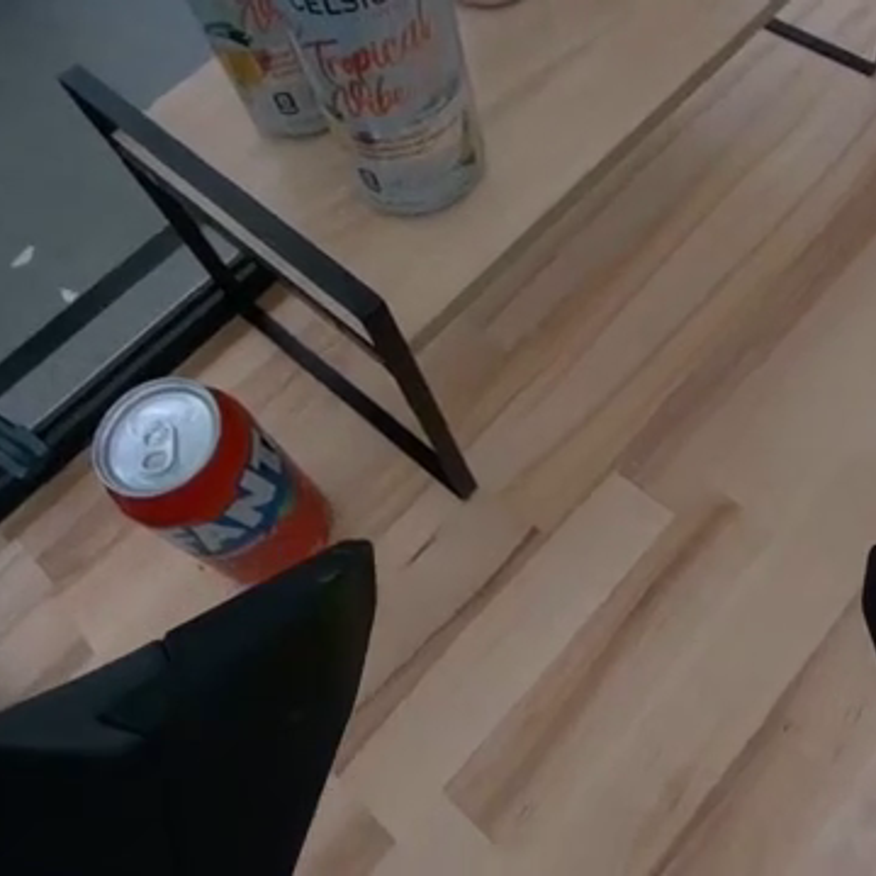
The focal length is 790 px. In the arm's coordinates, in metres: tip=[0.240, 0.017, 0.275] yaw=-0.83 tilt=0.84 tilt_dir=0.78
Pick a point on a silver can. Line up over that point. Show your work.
Silver can: pixel (261, 47)
Where the gripper would land: (607, 777)
Offset right in the image ≈ -0.128 m
Offset up in the image ≈ 0.246 m
Image right, in the arm's axes = (cos(yaw), sin(yaw)) = (cos(-0.83), sin(-0.83)) = (0.675, -0.738)
Image up, in the arm's axes = (-sin(yaw), cos(yaw)) = (0.738, 0.675)
Move = offset right * image right + offset up * image up = -0.128 * (0.675, -0.738) + 0.246 * (0.738, 0.675) = (0.095, 0.261) m
Target = tip + move = (0.240, 0.017) + (0.095, 0.261) = (0.335, 0.278) m
Length of the move = sqrt(0.095^2 + 0.261^2) = 0.278 m
Lined up already (within 0.02 m)? 0.278 >= 0.02, so no
